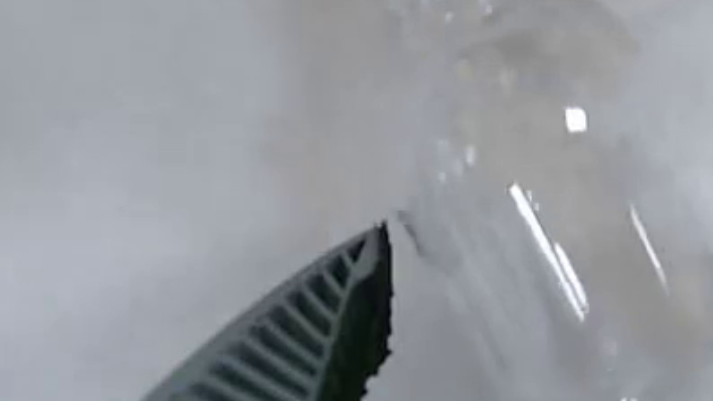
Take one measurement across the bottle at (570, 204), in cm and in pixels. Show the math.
Actual size: about 4.4 cm
Edge pixels: (430, 261), (655, 171)
Size in pixels = sqrt((655 - 430)^2 + (261 - 171)^2) = 242 px
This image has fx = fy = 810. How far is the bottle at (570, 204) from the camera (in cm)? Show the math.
Distance from the camera = focal length * actual size / size in pixels = 810 * 4.4 / 242 = 14.7 cm
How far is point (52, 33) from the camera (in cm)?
13.2
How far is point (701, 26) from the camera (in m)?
0.14
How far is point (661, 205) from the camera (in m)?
0.15
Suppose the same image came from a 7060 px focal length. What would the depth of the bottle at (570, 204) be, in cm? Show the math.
Distance from the camera = focal length * actual size / size in pixels = 7060 * 4.4 / 242 = 128.4 cm
